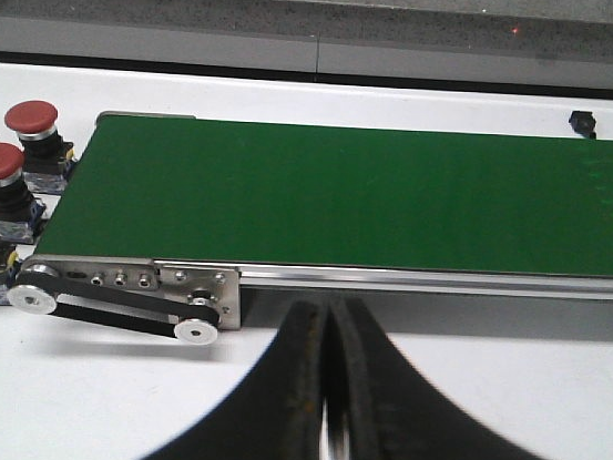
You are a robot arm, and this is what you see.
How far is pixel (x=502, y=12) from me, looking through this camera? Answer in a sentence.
It's roughly 54.9 cm from the lens.
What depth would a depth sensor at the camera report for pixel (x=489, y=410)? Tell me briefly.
35.7 cm, roughly.
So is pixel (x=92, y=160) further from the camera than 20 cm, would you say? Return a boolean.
true
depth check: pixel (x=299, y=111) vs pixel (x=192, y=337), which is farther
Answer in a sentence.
Pixel (x=299, y=111) is farther.
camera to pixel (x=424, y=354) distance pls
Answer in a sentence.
Its depth is about 38.5 cm.
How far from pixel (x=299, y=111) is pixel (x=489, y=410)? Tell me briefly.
Best guess: 35.3 cm.
